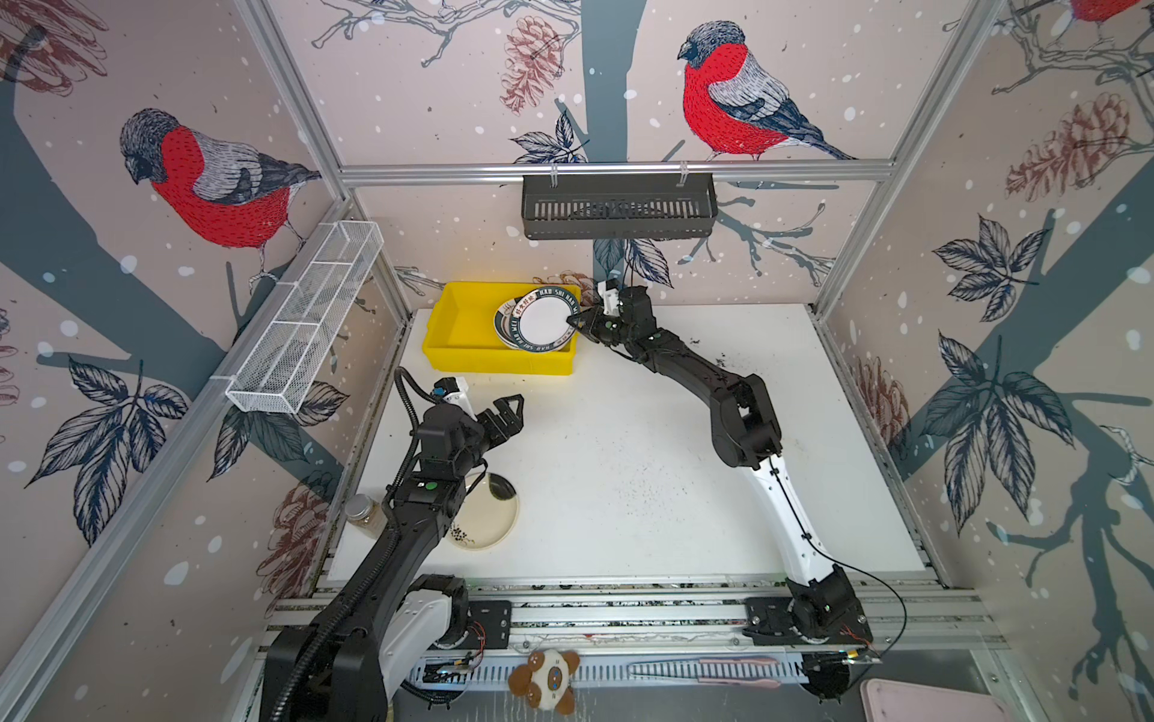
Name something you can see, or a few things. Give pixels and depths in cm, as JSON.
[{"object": "white wire mesh basket", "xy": [277, 373], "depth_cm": 71.7}, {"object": "black hanging basket", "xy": [555, 206], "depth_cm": 97.2}]
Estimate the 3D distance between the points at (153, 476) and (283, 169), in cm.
57.4
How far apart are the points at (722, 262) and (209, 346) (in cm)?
110.1
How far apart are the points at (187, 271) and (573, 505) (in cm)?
74.0
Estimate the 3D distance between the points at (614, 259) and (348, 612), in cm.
95.6
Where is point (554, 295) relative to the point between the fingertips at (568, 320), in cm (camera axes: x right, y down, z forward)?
-3.9, -6.8, 5.6
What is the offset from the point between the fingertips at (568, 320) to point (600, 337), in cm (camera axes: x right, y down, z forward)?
7.4, 4.0, -6.8
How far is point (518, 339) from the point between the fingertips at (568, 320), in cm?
13.0
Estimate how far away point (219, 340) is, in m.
0.69
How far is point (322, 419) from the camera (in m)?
0.93
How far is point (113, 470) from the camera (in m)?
0.53
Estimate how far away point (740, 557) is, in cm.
83.3
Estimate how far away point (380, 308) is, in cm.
118.4
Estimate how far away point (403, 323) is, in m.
1.29
